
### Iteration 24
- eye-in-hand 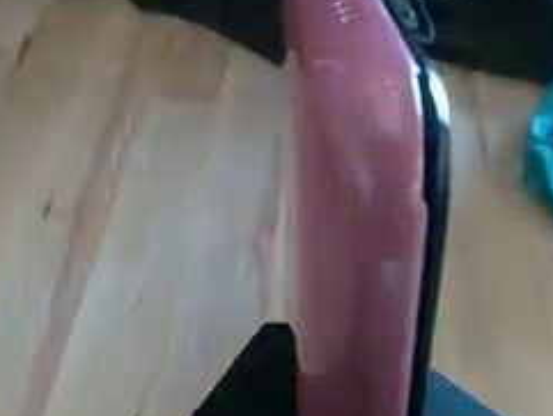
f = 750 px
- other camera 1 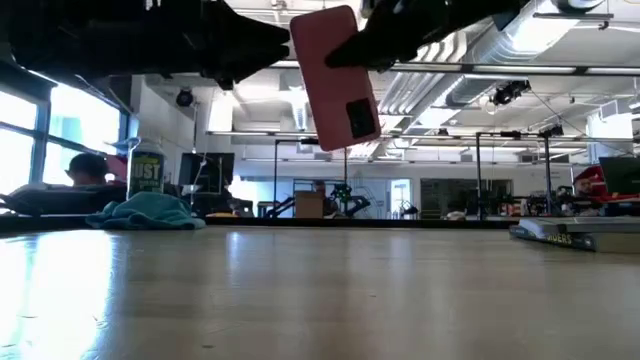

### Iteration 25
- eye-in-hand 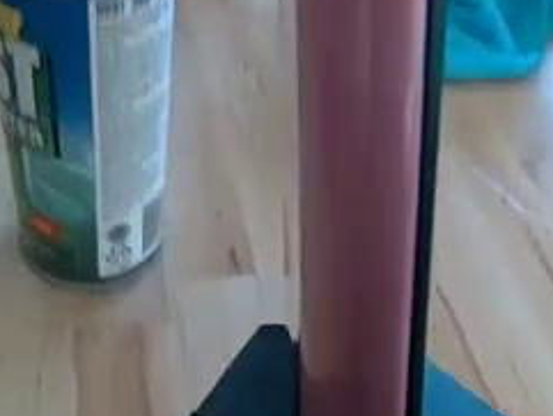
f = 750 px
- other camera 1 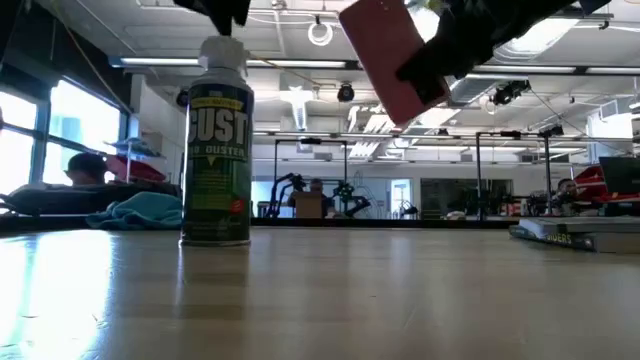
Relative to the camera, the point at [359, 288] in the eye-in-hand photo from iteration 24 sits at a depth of 0.06 metres.
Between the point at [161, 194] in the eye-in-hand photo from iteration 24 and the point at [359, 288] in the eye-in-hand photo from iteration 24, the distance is 0.34 metres.
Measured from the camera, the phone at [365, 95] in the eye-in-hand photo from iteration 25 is 0.06 metres away.
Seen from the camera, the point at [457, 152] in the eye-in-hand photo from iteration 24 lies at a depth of 0.48 metres.
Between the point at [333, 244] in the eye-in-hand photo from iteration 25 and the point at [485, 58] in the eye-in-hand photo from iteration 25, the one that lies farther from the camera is the point at [485, 58] in the eye-in-hand photo from iteration 25.
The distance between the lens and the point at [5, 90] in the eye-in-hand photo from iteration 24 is 0.43 metres.
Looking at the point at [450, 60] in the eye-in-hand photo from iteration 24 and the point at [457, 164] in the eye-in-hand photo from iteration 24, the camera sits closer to the point at [457, 164] in the eye-in-hand photo from iteration 24.
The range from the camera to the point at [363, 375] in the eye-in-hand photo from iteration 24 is 0.06 metres.
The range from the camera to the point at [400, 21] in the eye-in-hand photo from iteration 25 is 0.06 metres.
